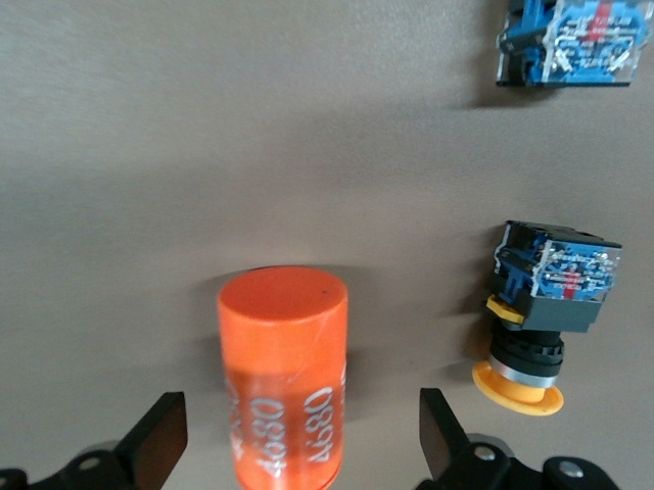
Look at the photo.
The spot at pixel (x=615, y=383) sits 217 millimetres from the camera.
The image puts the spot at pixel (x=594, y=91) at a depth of 158 millimetres.
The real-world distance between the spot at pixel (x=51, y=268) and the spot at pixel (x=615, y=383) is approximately 281 millimetres.
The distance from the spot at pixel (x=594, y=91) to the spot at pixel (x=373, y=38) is 94 millimetres.
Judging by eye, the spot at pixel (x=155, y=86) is 133 millimetres from the camera.
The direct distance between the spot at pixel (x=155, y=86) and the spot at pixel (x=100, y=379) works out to 122 millimetres.
